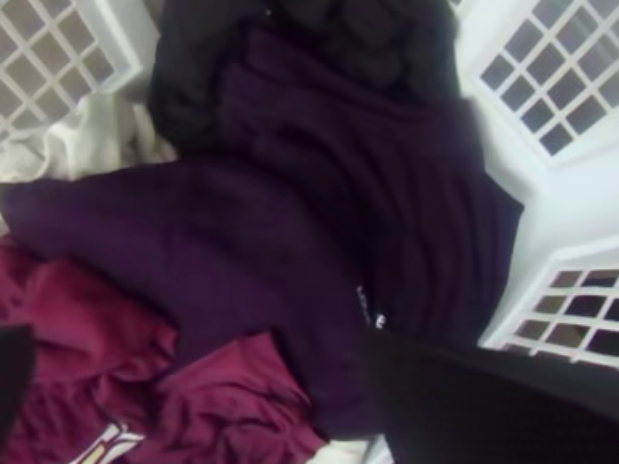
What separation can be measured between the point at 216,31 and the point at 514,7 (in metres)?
0.19

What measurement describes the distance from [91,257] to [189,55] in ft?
0.43

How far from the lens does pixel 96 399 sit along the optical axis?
0.28 meters

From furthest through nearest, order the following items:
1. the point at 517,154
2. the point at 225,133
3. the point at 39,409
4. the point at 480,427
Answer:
the point at 517,154, the point at 225,133, the point at 39,409, the point at 480,427

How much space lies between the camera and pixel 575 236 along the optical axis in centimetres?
35.3

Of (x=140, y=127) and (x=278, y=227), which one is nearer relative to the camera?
(x=278, y=227)

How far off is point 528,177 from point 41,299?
13.12 inches

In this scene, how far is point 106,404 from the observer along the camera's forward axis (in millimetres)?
277

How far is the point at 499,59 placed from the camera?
14.10 inches

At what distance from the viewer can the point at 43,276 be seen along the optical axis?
264 mm

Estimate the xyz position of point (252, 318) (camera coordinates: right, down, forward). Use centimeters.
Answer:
(-2.8, 4.4, 28.1)

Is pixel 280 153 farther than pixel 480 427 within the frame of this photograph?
Yes

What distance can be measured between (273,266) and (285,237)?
16mm

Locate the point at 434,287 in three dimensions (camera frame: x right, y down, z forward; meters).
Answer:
(0.075, 0.033, 0.328)

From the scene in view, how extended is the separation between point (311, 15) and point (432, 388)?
11.15 inches

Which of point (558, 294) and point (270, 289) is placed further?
point (558, 294)

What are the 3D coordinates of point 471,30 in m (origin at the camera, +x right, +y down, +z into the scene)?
(0.116, -0.135, 0.357)

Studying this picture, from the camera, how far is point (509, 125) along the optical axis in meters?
0.39

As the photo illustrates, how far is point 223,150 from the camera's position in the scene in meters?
0.32

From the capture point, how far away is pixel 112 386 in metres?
0.28

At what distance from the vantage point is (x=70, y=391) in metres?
0.27

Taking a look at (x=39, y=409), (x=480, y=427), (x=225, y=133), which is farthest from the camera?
(x=225, y=133)

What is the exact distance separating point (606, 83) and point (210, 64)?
0.792 feet
